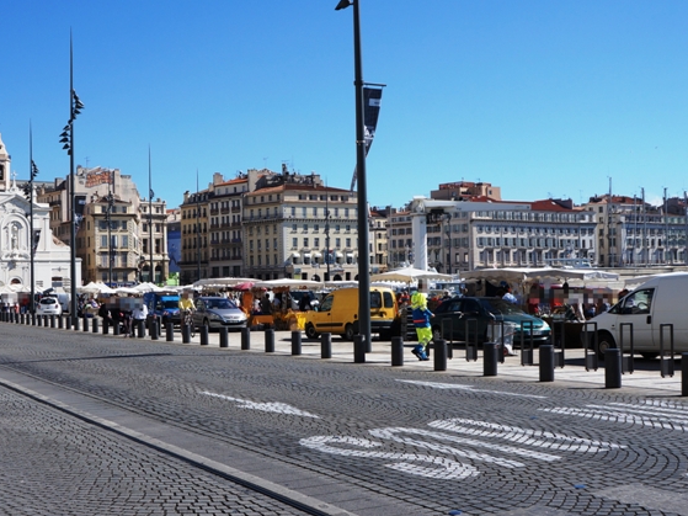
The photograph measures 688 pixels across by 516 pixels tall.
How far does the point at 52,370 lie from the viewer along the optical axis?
70.5 feet

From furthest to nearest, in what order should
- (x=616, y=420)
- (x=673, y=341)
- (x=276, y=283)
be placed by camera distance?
(x=276, y=283), (x=673, y=341), (x=616, y=420)

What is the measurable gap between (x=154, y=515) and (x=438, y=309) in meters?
23.0

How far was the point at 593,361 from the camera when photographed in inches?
791

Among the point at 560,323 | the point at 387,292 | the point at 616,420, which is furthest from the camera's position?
the point at 387,292

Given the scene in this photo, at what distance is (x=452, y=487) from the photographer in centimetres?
810

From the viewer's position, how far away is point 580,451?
32.3 feet

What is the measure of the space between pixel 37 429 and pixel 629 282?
36142 mm

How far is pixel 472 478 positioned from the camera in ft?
27.7

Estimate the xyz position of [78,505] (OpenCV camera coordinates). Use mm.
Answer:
(-2031, 1891, 7573)

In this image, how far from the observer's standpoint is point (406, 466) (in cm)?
908

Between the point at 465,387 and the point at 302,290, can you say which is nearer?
the point at 465,387

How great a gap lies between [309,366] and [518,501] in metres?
14.6

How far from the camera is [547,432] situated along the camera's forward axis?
11.1m

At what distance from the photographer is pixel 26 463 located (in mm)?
9487

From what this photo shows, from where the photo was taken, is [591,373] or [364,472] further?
[591,373]

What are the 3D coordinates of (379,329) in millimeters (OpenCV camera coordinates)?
(1135, 2293, 32286)

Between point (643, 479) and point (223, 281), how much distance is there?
147 feet

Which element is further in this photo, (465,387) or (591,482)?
(465,387)

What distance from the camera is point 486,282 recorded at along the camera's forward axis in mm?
40211

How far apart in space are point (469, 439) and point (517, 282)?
30.6 meters

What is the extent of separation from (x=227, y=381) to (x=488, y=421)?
23.6 feet

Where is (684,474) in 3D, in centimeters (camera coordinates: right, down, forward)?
(284, 181, 852)
